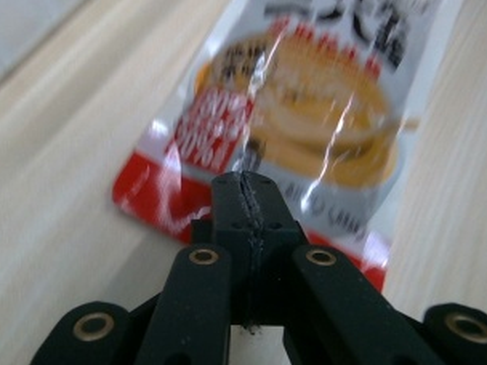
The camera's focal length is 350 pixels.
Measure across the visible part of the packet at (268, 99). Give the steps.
True size ≈ 9.1 cm
Endpoints: (185, 76), (411, 140)
Apparent size = sqrt((411 - 185)^2 + (140 - 76)^2) = 235 px
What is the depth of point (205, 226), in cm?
8.6
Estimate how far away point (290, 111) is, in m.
0.118
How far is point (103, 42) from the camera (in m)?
0.142
